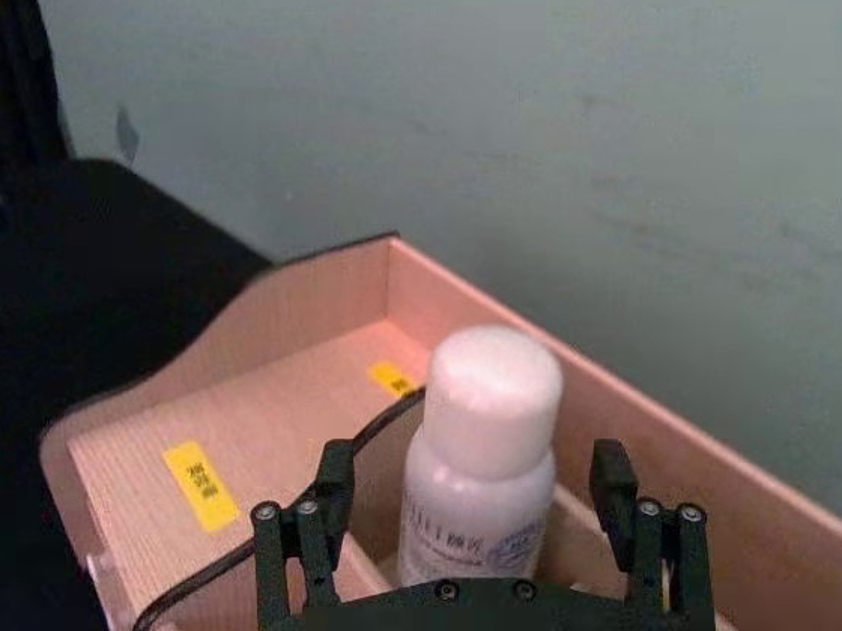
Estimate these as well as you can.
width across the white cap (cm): 3
